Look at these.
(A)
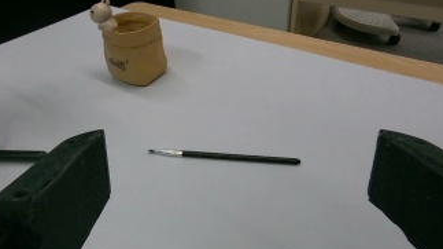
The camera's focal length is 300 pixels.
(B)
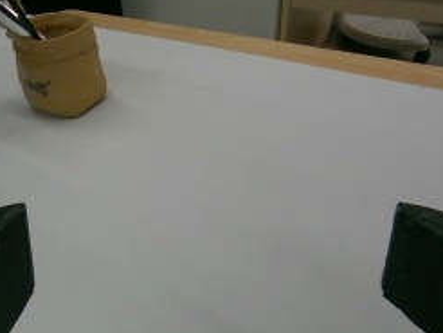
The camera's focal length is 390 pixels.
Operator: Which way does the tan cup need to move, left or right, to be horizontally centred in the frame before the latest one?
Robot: right
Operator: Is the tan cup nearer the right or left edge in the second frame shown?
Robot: left
